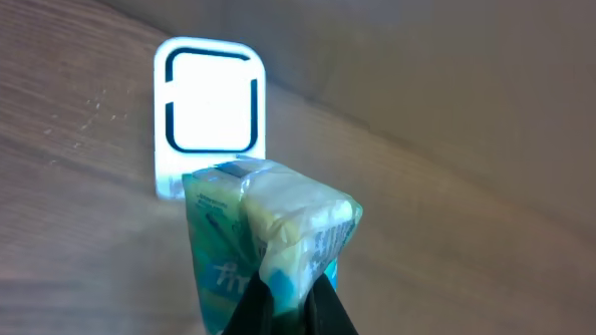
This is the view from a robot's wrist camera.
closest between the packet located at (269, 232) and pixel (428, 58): the packet located at (269, 232)
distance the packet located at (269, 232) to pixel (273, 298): 16 millimetres
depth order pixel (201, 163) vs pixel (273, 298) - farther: pixel (201, 163)
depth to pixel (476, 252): 410 millimetres
